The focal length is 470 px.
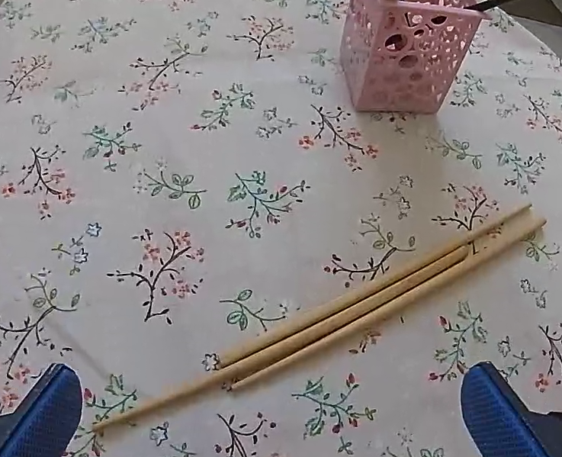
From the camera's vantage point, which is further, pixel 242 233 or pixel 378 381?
pixel 242 233

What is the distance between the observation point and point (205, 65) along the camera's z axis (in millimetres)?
348

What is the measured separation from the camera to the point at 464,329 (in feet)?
0.860

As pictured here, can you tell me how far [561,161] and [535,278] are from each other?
12.5cm

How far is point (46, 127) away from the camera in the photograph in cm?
30.4

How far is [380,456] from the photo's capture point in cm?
22.2

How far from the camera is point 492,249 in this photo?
11.23 inches

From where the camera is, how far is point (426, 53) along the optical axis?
0.941 ft

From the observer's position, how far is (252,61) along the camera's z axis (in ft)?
1.165

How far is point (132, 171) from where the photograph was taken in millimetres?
292

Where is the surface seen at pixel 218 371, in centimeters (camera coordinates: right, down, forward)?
(-3.2, 7.4, 23.2)

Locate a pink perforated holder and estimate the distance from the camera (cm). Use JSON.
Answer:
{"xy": [407, 43], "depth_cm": 27.8}

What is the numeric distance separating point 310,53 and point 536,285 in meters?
0.249

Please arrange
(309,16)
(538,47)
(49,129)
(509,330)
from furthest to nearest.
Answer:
(538,47) > (309,16) > (49,129) > (509,330)

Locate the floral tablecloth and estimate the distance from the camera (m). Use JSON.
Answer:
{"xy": [137, 167], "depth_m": 0.293}

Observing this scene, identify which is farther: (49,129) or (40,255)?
(49,129)

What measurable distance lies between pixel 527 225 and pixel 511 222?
14 millimetres

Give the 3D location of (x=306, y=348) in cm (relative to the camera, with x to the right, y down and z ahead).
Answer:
(1.4, 6.3, 24.3)

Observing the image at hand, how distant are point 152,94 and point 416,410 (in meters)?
0.276
